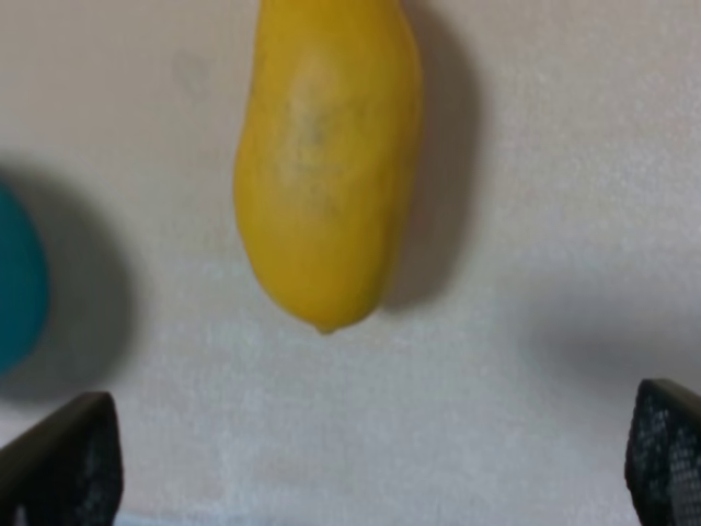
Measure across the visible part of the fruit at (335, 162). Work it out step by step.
Actual span: about 5.7 cm
Opposite edges: (239, 147), (413, 174)
Apparent span = sqrt((413 - 239)^2 + (174 - 147)^2) = 176 px
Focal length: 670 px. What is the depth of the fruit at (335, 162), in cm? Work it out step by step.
Depth = focal length * actual span / apparent span = 670 * 5.7 / 176 = 21.7 cm
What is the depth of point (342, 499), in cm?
30.1
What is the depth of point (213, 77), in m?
0.255
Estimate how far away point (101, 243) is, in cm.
27.8
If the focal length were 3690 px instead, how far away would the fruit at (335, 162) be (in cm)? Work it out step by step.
Depth = focal length * actual span / apparent span = 3690 * 5.7 / 176 = 119.5 cm
